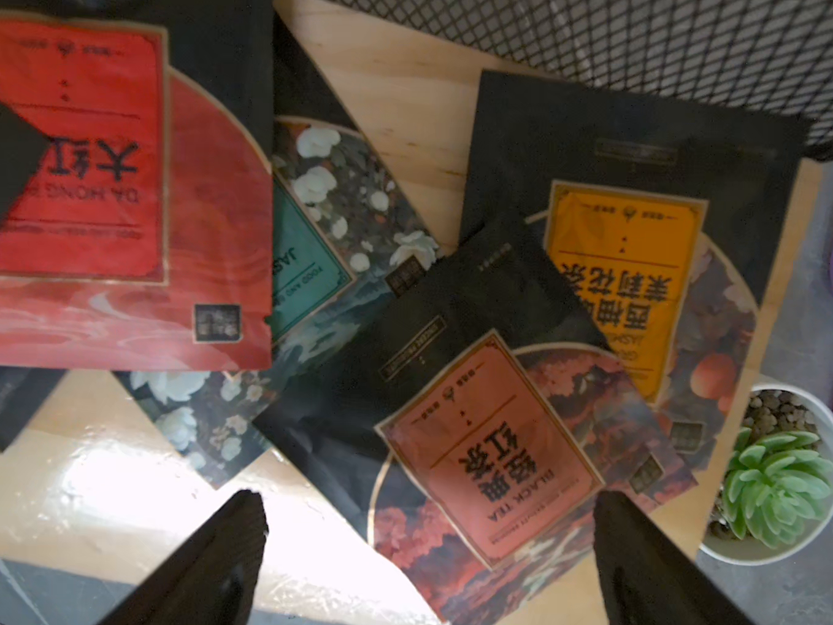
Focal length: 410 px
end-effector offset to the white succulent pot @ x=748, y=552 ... Right by 171 millimetres; down by 133 millimetres; forward by 74 millimetres.
